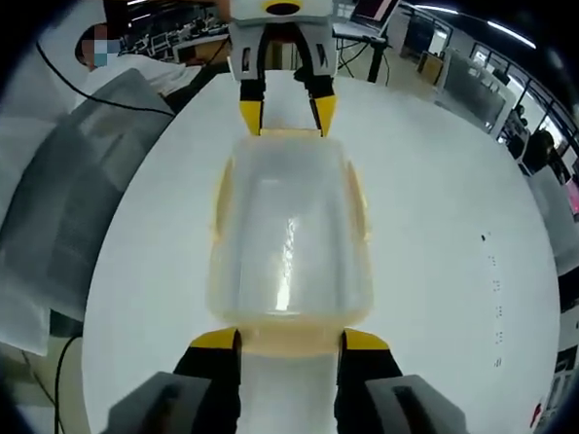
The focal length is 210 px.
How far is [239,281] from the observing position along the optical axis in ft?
0.619

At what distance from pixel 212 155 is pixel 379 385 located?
12.43 inches

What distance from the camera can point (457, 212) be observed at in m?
0.240

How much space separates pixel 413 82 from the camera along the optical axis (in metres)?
2.129

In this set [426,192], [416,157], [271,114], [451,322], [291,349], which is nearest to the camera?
[291,349]

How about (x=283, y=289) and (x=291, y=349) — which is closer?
(x=291, y=349)

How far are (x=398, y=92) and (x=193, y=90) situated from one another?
0.745 metres

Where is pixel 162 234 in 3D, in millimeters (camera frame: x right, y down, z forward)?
(-155, 19, 215)

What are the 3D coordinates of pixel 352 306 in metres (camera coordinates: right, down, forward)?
(0.062, 0.085, 0.178)

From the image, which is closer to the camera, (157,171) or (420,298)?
(420,298)

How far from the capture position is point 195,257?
20.1 cm

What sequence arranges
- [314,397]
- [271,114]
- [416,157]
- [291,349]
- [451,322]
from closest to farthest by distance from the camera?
[291,349]
[314,397]
[451,322]
[416,157]
[271,114]

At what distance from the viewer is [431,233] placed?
22.1cm

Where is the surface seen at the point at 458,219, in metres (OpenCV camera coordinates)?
(0.257, -0.001, 0.233)

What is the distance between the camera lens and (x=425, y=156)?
30.2 cm

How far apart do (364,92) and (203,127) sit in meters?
0.382

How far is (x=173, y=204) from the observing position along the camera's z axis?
0.237 meters

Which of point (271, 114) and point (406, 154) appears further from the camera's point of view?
point (271, 114)

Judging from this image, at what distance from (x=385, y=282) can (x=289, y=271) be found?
4.02 inches

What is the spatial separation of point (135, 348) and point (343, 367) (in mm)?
220

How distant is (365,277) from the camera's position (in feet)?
0.633

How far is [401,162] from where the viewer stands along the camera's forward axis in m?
0.285

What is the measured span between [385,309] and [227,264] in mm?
169
